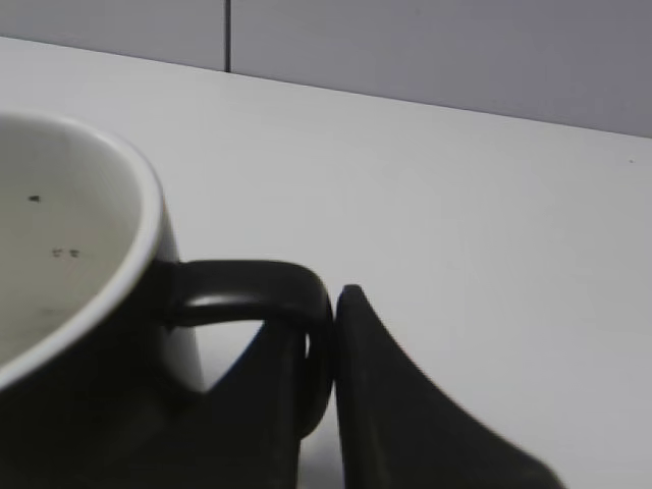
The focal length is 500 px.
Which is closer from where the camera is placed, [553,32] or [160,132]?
[160,132]

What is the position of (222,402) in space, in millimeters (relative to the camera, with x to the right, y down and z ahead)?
(-16, 26, 74)

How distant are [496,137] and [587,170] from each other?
1.99 inches

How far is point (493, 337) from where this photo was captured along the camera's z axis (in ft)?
0.581

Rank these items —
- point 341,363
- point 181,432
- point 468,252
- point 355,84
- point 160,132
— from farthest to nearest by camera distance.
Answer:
point 355,84 > point 160,132 > point 468,252 > point 341,363 > point 181,432

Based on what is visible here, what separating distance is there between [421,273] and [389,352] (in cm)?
11.0

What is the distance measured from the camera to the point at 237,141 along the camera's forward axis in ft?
0.824

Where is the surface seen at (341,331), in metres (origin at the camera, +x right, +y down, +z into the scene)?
(0.003, 0.021, 0.098)

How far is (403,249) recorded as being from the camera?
0.206 metres

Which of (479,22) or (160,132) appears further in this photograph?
(479,22)

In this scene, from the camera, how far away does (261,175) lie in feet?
0.760

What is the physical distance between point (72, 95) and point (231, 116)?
8.3cm

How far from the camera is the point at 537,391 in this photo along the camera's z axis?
0.534ft

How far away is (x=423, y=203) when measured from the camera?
0.758 feet

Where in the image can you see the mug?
[93, 337]

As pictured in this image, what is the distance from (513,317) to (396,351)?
111 mm

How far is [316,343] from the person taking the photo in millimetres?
98

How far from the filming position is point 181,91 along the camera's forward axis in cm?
28.2
